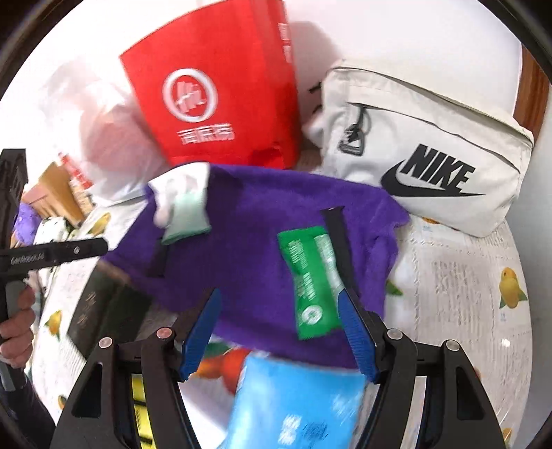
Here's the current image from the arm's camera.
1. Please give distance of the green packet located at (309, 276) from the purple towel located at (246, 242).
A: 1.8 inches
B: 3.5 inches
B
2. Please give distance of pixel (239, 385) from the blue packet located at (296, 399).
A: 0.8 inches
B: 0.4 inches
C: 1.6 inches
C
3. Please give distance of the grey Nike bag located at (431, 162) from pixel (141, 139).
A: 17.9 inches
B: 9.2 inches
A
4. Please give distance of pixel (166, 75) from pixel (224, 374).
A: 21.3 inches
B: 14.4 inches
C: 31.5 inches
B
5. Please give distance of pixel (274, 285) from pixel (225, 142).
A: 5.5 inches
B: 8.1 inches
B
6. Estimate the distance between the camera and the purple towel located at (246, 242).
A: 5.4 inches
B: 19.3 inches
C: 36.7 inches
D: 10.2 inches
D
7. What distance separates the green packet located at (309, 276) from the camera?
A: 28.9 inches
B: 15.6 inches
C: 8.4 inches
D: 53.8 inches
C
